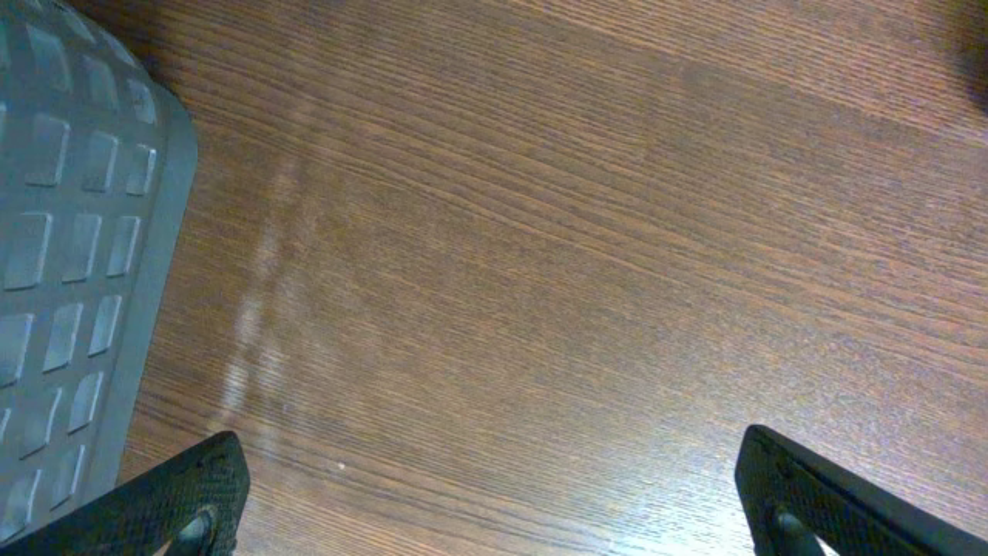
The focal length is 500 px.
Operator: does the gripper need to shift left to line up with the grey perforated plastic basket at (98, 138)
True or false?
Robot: True.
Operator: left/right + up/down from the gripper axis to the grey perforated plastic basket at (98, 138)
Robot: Left by 14.6 centimetres / up by 3.8 centimetres.
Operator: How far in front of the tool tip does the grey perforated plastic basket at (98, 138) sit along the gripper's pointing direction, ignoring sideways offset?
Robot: 11.7 centimetres.
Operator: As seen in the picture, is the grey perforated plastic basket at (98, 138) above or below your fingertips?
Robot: Above.
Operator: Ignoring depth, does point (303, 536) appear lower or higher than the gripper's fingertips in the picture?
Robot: Lower.
